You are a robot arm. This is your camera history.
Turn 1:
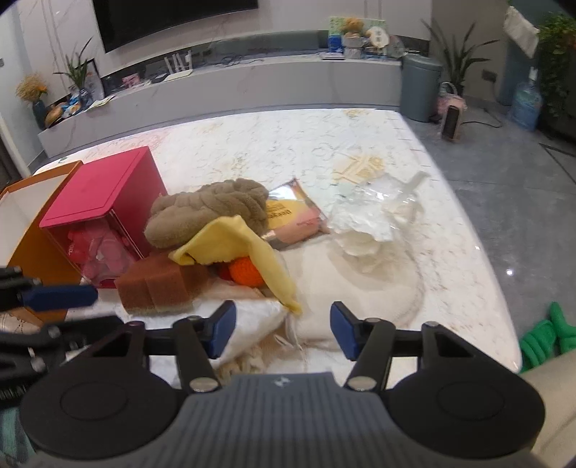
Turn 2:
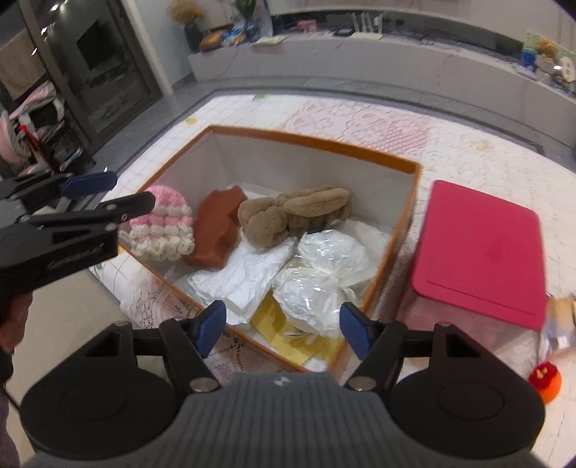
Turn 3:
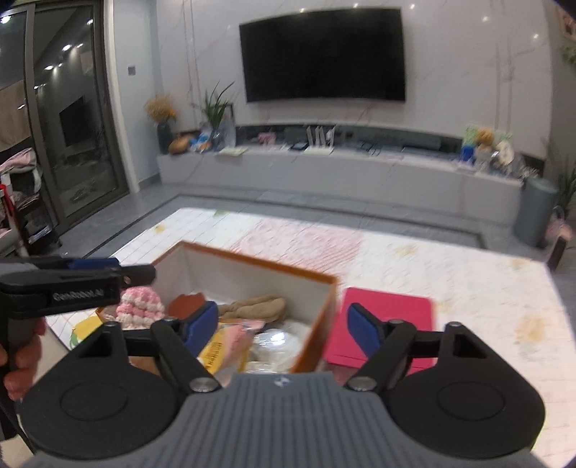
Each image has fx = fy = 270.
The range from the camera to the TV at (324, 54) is 150.8 centimeters.
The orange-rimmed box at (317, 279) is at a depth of 37.8 centimeters.
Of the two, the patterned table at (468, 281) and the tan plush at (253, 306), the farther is the patterned table.
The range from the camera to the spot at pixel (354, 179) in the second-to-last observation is 30.3 centimeters.
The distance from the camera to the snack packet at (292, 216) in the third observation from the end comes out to 29.5 centimeters.
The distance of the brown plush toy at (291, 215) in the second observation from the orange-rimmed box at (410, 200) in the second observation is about 12.2 centimeters.
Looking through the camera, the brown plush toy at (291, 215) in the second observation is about 28.0 centimeters away.
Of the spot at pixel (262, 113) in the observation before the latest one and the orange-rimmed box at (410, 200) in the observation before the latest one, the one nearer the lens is the orange-rimmed box at (410, 200) in the observation before the latest one.
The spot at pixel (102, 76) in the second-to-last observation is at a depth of 173.7 centimeters.
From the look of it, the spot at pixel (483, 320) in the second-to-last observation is 16.6 centimeters from the camera.
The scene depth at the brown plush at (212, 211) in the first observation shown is 20.0 centimeters.
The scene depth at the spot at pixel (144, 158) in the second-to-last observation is 59.2 centimeters.
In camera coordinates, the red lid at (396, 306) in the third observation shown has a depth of 30.5 centimeters.
